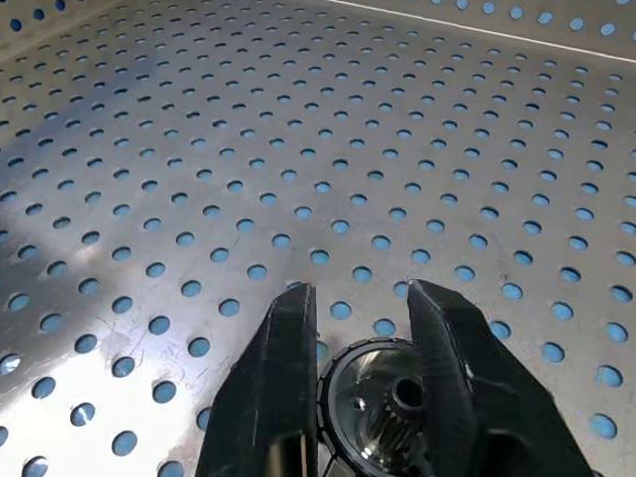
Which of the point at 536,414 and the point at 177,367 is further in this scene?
the point at 177,367

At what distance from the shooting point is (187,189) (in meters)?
0.17

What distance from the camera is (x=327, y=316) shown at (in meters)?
0.13

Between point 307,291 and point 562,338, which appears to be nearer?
point 307,291

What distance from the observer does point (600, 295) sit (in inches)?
5.56

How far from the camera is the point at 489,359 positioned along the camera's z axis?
0.229 ft

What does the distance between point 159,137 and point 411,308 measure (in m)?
0.15

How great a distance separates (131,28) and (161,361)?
0.748 ft

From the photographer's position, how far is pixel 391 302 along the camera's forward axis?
138mm

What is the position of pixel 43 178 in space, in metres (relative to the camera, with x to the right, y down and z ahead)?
(-0.114, -0.025, 0.178)

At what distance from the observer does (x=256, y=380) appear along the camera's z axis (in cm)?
6.7

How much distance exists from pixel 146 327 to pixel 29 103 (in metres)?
0.15

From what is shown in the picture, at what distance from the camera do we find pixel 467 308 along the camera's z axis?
0.08 meters

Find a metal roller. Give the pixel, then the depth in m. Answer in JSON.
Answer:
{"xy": [387, 421], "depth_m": 0.080}

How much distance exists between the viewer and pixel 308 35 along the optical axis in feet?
0.85

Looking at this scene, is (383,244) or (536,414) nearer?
(536,414)

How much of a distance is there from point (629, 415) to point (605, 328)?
0.088 feet

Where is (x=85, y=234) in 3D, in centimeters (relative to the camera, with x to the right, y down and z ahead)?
(-8.6, -0.2, 15.8)
